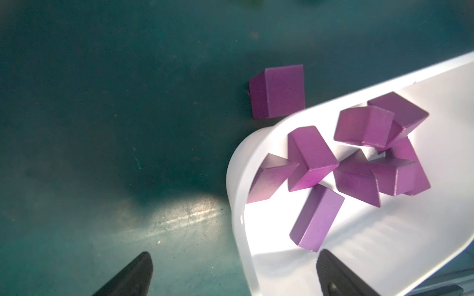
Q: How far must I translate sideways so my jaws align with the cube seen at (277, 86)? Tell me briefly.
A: I'd say 3 centimetres to the right.
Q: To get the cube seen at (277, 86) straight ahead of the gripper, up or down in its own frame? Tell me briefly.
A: Move the gripper up.
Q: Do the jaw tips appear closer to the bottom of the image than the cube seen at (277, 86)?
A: Yes.
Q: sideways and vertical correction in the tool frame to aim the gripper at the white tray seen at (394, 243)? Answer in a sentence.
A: It's 17 centimetres to the right and 6 centimetres down in the gripper's frame.
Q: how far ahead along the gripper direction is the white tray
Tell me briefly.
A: 5 centimetres or so.
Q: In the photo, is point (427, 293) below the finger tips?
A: Yes.
